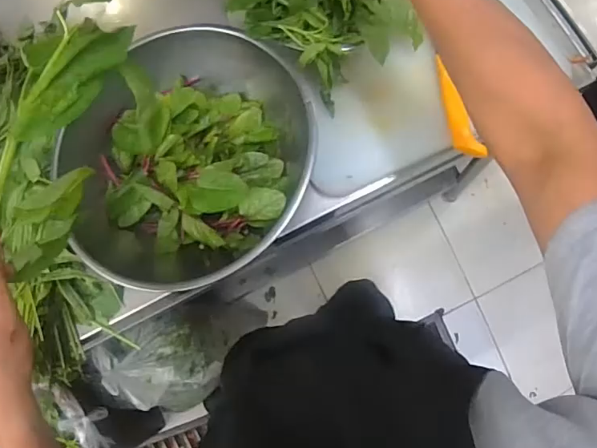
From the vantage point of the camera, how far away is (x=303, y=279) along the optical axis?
57.87 inches

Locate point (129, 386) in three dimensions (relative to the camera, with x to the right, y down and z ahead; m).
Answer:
(-0.368, 0.350, 0.981)

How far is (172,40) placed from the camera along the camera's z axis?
58.1 cm

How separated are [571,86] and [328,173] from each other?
0.34 metres

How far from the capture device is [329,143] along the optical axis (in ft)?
1.98

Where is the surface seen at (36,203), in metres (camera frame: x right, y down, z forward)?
(-0.206, -0.018, 0.348)

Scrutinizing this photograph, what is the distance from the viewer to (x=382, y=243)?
58.97 inches

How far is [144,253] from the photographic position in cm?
63.2

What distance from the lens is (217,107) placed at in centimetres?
60.2

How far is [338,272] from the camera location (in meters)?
1.49

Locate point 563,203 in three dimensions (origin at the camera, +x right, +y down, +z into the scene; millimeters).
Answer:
(164, -14, 274)

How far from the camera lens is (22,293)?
0.56m

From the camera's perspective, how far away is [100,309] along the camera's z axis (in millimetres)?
606
